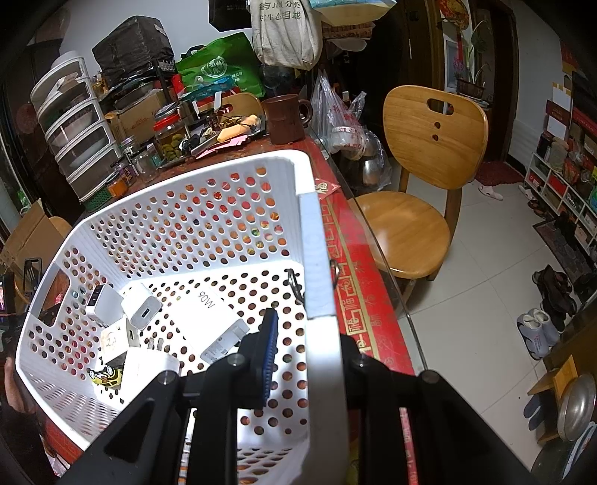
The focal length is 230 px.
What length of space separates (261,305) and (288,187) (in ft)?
0.375

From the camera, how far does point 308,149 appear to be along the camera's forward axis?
1.550 feet

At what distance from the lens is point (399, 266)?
66.9 cm

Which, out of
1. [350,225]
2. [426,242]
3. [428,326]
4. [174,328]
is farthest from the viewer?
[428,326]

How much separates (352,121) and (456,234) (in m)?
0.995

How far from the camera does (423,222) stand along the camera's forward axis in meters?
0.765

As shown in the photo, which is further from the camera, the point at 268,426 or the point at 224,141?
the point at 224,141

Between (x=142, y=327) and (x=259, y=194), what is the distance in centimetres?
20.4

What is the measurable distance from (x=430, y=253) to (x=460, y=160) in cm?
33.1

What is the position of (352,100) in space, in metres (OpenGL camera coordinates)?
(0.212, 0.577, -0.695)

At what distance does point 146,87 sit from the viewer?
0.675m

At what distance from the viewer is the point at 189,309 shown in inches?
7.52

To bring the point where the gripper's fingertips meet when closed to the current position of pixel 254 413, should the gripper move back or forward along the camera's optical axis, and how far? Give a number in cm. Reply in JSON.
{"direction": "forward", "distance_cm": 2.1}

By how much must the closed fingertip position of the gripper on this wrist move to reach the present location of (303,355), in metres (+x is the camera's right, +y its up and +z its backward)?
(0.005, -0.046, -0.049)

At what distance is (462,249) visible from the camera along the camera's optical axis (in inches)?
43.37

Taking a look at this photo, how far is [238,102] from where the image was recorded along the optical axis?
87.0 cm

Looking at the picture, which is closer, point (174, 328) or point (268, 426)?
point (268, 426)

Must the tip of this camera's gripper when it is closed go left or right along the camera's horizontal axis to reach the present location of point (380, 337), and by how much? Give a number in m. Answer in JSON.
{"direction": "right", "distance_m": 0.075}

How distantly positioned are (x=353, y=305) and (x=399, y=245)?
593 mm

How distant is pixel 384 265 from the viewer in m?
0.239

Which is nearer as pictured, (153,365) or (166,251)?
(153,365)

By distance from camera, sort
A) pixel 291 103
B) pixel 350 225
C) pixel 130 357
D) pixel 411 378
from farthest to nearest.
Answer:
1. pixel 291 103
2. pixel 350 225
3. pixel 130 357
4. pixel 411 378

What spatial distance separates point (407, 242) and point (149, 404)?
80.5 centimetres

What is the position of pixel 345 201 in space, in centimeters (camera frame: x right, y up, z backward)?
(7.2, 7.9, -32.1)

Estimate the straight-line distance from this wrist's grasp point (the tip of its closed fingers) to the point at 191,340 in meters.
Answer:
0.106

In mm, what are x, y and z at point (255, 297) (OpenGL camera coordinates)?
(-41, -43, -227)

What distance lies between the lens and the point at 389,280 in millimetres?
224
